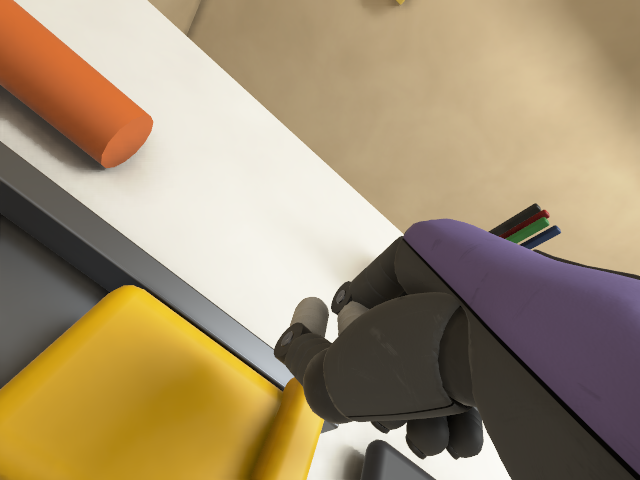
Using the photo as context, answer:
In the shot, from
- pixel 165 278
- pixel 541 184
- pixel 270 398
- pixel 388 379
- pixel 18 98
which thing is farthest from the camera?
pixel 541 184

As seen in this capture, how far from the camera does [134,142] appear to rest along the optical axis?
296mm

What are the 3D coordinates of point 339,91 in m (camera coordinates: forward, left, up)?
(1.615, -0.090, 0.683)

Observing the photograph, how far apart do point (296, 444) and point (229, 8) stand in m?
1.826

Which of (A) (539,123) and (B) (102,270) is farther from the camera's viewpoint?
(A) (539,123)

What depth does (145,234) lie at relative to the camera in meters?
0.282

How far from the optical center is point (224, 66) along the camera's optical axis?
1709mm

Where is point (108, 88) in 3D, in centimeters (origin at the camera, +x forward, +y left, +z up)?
(26.7, 16.1, 11.5)

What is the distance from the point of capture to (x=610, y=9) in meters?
1.198

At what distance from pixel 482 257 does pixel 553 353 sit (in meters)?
0.033

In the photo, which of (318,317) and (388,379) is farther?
(318,317)

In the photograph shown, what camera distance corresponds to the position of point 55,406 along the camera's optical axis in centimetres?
13.7

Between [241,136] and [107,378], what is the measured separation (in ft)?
1.107

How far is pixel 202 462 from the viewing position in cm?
15.7

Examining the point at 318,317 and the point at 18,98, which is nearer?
the point at 318,317

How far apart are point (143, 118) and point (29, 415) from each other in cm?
22.1

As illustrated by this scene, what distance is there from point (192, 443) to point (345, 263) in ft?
0.935

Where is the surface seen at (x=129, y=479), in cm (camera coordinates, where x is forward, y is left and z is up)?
(13.9, 7.6, -9.5)

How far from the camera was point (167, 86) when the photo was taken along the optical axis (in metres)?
0.398

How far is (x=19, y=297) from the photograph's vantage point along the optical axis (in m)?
0.195

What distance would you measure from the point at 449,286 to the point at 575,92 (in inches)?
66.57

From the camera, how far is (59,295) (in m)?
0.207

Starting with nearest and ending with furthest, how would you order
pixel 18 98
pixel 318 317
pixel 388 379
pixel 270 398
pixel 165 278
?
pixel 388 379 < pixel 318 317 < pixel 270 398 < pixel 165 278 < pixel 18 98
